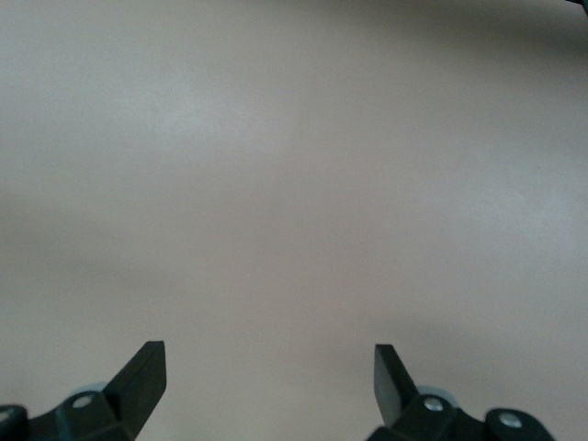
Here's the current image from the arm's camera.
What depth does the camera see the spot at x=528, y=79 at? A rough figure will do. Estimated at 534 millimeters.
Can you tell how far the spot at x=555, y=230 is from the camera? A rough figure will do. About 542 millimeters from the camera.
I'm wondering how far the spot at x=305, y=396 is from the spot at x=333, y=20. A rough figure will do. They're about 600 millimeters apart.
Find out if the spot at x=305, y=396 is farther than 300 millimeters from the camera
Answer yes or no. yes
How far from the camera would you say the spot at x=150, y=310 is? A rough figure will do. Approximately 588 millimeters.
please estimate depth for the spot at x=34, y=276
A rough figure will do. 597 millimeters or so.
